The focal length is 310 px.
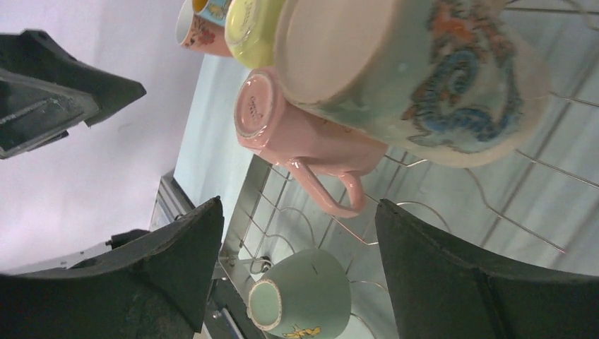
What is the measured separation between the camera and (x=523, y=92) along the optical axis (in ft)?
0.514

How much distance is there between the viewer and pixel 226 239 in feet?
1.323

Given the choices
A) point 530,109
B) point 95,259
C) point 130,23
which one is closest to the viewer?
point 95,259

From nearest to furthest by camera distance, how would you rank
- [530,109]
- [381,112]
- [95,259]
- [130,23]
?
1. [95,259]
2. [381,112]
3. [530,109]
4. [130,23]

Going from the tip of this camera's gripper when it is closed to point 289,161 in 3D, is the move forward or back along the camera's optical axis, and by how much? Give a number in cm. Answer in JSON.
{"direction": "forward", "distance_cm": 6.5}

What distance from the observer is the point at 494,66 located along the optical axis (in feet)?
0.441

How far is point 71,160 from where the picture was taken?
698mm

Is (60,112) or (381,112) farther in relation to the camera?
(60,112)

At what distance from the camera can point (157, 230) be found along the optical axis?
103 millimetres

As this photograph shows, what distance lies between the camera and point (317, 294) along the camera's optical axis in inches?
10.04

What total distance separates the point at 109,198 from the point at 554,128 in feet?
2.918

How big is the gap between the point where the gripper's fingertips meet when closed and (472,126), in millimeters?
95

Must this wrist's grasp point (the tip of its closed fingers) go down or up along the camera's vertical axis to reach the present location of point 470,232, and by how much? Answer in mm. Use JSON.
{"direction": "down", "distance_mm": 26}

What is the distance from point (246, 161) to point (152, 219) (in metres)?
0.510

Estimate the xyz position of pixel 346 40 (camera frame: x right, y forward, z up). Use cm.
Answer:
(1.6, 11.1, 4.7)

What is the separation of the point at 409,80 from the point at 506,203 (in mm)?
134

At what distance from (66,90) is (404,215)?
0.862ft

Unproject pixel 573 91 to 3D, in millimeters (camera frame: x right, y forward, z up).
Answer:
(157, 174, 45)

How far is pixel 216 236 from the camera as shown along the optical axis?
0.136 metres

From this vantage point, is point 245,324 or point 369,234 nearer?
point 369,234

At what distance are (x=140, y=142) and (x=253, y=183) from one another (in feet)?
1.750

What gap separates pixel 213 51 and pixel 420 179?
45.1cm

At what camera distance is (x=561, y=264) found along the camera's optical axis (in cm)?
16.9

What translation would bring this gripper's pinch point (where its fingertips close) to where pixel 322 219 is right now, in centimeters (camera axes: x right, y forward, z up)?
(2.2, 16.2, -3.4)

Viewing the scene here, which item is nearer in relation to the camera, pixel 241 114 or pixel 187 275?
pixel 187 275

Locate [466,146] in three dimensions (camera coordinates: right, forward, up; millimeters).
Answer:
(90, 167, 13)

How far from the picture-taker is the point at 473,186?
210 mm
